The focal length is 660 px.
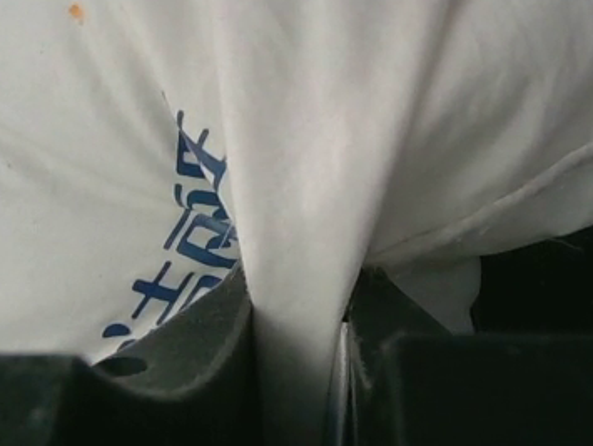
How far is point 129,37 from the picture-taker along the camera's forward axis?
0.443 ft

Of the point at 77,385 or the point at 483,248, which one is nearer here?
the point at 77,385

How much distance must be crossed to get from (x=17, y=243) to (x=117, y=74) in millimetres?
44

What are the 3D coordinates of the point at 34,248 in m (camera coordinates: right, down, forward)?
(-0.057, 0.005, 0.148)

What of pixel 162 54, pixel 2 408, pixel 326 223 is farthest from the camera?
pixel 162 54

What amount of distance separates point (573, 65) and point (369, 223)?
0.058m

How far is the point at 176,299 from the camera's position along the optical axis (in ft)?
0.468

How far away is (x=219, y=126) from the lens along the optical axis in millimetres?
130

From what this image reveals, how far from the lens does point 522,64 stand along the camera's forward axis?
126mm

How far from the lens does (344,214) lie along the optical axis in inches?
4.42

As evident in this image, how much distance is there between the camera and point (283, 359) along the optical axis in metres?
0.104

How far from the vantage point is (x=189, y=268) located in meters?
0.143

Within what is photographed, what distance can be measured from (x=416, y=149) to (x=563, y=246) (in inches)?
6.10

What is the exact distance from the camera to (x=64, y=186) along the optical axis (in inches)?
5.81

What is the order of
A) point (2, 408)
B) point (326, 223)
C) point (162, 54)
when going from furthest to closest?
point (162, 54) > point (326, 223) > point (2, 408)

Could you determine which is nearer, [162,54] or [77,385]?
[77,385]

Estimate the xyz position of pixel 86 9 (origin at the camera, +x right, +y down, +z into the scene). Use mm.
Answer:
(-44, -45, 138)

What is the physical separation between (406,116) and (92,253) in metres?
0.075

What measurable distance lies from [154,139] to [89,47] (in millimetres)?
24

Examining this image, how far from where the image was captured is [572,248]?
0.250m

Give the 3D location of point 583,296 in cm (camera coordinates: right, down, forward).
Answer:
(11.0, 2.8, 24.6)

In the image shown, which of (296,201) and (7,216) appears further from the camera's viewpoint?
(7,216)

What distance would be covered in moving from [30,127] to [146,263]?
39 mm
